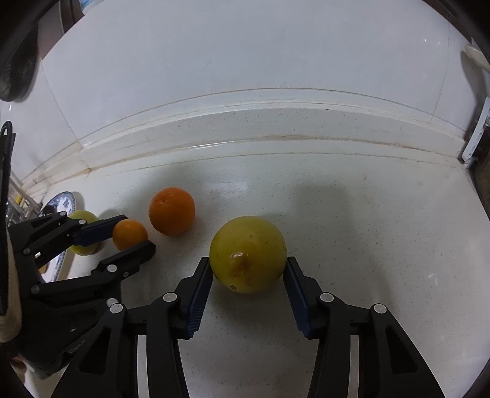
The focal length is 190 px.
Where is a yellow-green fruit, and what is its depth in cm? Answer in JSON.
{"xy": [247, 252], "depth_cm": 8.9}
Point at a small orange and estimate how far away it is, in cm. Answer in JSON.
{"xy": [172, 208], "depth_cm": 13.3}
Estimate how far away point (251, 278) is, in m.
0.088
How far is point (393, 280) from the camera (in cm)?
11.0
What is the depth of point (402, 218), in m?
0.139
